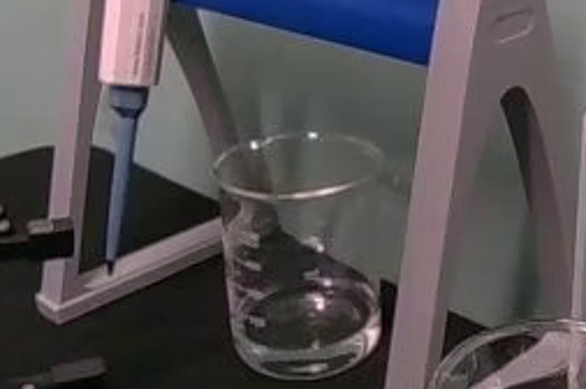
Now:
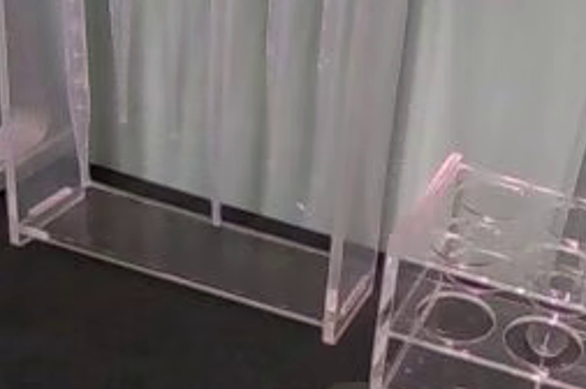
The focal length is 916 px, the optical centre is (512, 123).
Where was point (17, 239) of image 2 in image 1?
out of view
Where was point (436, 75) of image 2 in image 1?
out of view
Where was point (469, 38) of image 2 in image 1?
out of view
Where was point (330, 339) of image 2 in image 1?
out of view
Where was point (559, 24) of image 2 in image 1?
out of view
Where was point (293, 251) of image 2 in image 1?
out of view
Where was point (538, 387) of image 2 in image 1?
out of view
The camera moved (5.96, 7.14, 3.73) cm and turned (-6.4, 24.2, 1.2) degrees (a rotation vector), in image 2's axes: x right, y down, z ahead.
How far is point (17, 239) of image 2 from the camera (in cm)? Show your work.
In image 1: out of view, so can't triangulate
Estimated depth ≈ 39.6 cm
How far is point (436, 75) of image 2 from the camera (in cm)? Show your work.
In image 1: out of view, so can't triangulate
Estimated depth ≈ 40.2 cm
